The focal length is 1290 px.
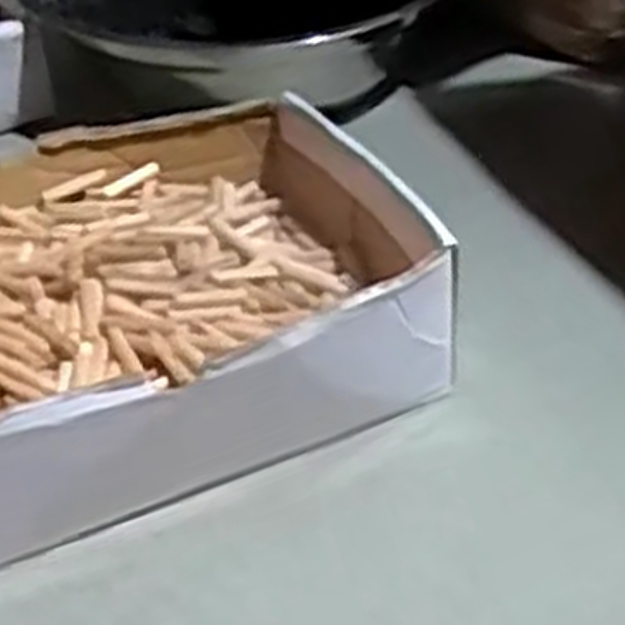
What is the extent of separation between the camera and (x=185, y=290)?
0.54 meters

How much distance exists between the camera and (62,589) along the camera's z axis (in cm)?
45.2

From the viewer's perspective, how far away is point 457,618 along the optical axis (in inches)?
16.59

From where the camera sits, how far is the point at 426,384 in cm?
50.7

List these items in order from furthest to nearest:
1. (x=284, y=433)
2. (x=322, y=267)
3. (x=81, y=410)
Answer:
1. (x=322, y=267)
2. (x=284, y=433)
3. (x=81, y=410)

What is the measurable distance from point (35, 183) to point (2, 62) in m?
0.15

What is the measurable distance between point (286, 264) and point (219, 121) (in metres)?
0.09

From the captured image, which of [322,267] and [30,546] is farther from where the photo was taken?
[322,267]

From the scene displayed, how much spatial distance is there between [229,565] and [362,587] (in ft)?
0.16

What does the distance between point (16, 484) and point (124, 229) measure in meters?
0.16

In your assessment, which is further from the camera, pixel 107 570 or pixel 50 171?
pixel 50 171

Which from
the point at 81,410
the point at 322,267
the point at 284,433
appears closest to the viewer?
the point at 81,410

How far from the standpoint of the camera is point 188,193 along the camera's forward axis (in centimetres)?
59.7

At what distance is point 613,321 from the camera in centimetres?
55.6

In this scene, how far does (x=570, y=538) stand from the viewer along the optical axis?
17.49 inches

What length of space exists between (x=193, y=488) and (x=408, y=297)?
106 millimetres

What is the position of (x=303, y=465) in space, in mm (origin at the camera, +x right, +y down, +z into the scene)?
(-3, 57, 495)

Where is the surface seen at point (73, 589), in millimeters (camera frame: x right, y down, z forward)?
(-80, 93, 452)

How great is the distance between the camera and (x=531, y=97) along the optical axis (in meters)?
0.74

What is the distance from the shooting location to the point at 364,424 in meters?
0.50

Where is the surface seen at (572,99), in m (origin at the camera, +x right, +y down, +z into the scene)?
(0.151, -0.124, 0.732)

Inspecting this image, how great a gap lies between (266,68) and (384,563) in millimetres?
318
